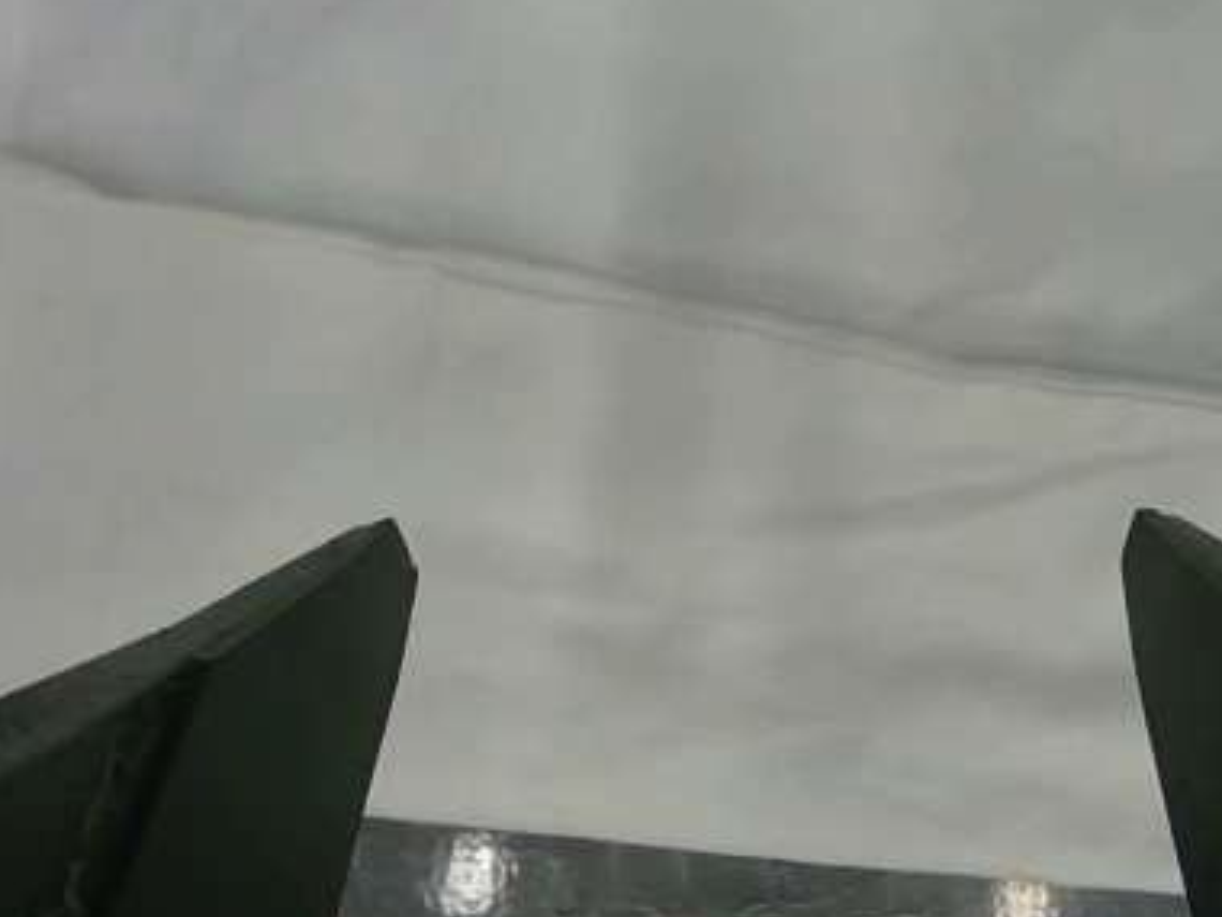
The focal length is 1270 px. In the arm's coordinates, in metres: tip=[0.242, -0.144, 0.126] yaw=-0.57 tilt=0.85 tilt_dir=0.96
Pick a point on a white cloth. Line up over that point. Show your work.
White cloth: pixel (1040, 14)
Spot straight below the gripper: (745, 471)
Gap right in the picture ≈ 0.062 m
Gap up in the picture ≈ 0.093 m
Picture right, in the arm's axes = (cos(yaw), sin(yaw)) = (cos(-0.57), sin(-0.57)) = (0.842, -0.540)
Picture up, in the arm's axes = (-sin(yaw), cos(yaw)) = (0.540, 0.842)
Move = gap right × picture right + gap up × picture up = 0.062 × (0.842, -0.540) + 0.093 × (0.540, 0.842) = (0.102, 0.045) m
Target = tip + move = (0.242, -0.144) + (0.102, 0.045) = (0.344, -0.099) m
Distance to move = √(0.102² + 0.045²) = 0.111 m
Lined up to begin with (within 0.02 m)? 0.111 ≥ 0.02, so no
